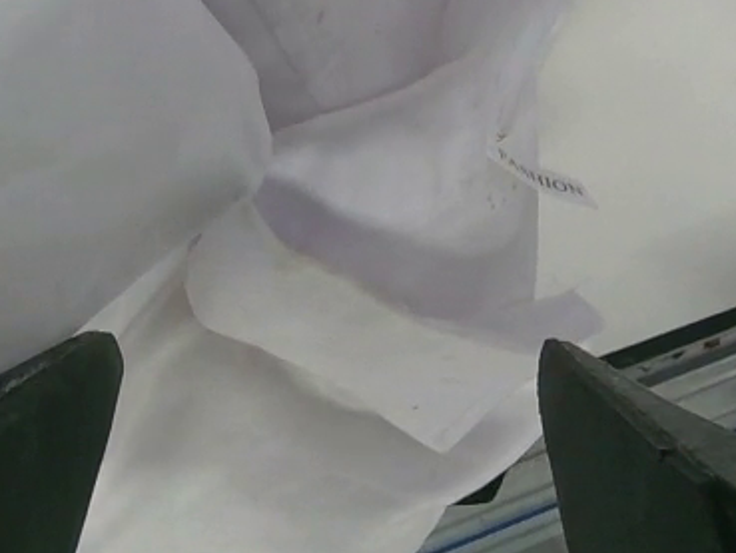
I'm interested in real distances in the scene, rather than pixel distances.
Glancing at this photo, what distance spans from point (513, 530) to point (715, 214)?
0.206 m

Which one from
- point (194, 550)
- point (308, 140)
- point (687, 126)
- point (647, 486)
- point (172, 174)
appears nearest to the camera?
point (647, 486)

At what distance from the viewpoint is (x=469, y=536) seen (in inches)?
17.38

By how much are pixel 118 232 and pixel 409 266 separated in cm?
8.2

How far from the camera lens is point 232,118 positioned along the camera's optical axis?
131mm

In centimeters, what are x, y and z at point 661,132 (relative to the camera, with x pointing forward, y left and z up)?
(34.1, -12.8, 6.3)

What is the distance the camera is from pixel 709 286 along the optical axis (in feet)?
1.329

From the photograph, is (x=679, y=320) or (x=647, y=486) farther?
(x=679, y=320)

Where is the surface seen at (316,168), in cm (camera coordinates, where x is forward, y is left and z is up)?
(17.2, 1.1, 2.4)

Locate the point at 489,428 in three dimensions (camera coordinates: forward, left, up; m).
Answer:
(0.237, -0.037, -0.045)

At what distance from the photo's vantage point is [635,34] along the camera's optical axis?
0.309 metres

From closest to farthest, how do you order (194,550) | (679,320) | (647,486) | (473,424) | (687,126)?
(647,486)
(194,550)
(473,424)
(687,126)
(679,320)

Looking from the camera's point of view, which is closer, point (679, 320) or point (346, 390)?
point (346, 390)

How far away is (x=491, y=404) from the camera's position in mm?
219

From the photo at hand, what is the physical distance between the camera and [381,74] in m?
0.183

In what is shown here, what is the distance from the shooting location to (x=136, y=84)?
122mm

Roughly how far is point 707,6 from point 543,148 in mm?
87

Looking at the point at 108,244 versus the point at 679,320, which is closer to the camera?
the point at 108,244

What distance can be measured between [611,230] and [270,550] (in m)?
0.224

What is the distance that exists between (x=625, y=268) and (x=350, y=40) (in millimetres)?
242

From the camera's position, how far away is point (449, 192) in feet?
0.631

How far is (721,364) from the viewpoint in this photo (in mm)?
444
